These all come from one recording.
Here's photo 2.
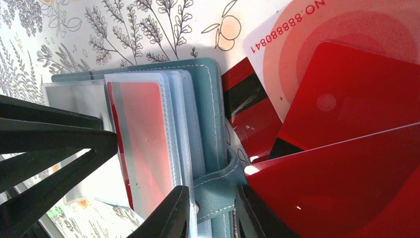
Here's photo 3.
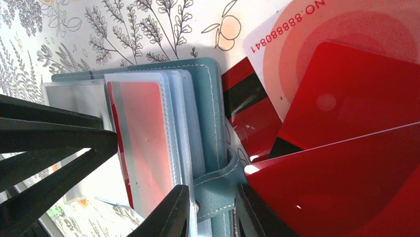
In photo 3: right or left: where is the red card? Right
